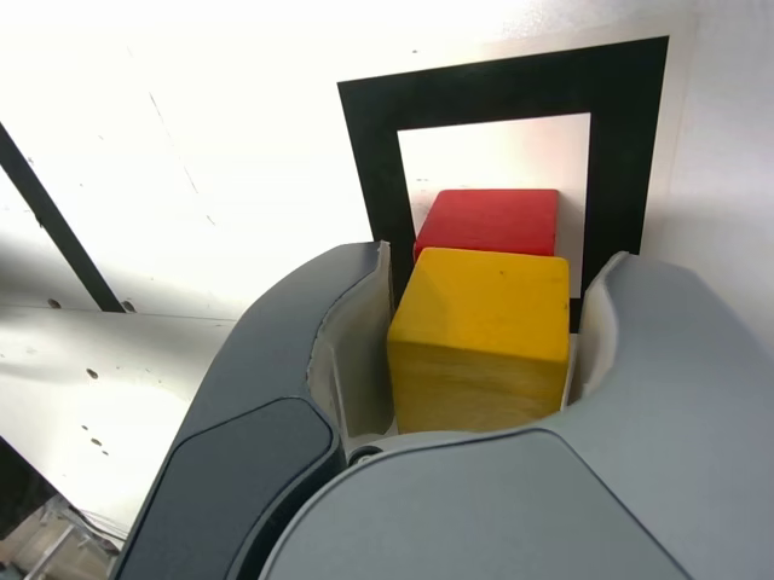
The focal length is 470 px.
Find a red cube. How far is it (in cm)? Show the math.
Pixel: (489, 221)
Endpoints: (422, 226), (557, 220)
Span in the image = sqrt((557 - 422)^2 + (226 - 220)^2) = 135 px
Physical span ≈ 4.1 cm
Depth = focal length * physical span / span in the image = 470 * 4.1 / 135 = 14.3 cm
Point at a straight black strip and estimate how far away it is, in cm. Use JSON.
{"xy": [47, 216], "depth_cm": 24.7}
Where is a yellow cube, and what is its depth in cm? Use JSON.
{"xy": [481, 340], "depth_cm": 10.3}
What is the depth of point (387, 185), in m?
0.176
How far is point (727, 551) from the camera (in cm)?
4.8
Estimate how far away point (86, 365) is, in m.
0.336
